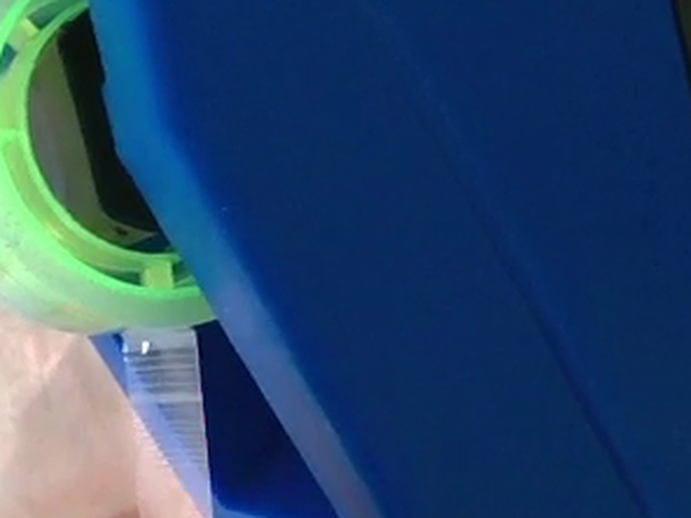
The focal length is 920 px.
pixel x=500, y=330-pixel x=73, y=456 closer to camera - Pixel x=500, y=330.
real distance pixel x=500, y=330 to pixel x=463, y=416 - 0.9cm.
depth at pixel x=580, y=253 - 9.4cm.
